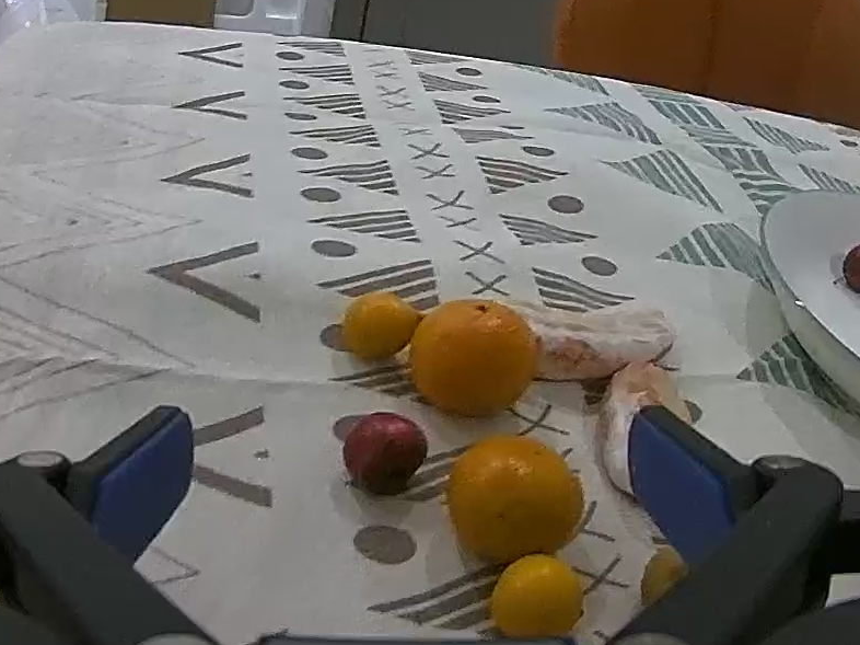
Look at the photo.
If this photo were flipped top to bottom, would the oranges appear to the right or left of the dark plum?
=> right
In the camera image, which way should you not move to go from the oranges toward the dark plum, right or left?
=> right
